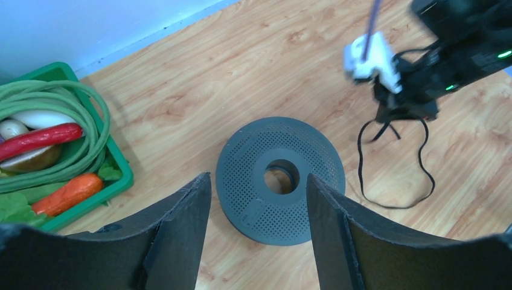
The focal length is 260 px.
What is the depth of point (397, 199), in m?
0.47
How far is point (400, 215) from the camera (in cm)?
46.3
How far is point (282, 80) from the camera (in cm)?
53.2
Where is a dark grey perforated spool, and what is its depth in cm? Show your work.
Position in the image: (265, 214)
Edges: (239, 230), (314, 128)
Apparent span = √((314 - 239)² + (230 - 128)²) = 127 px
Real span ≈ 19.8 cm
Depth = focal length × real span / apparent span = 260 × 19.8 / 127 = 40.5 cm
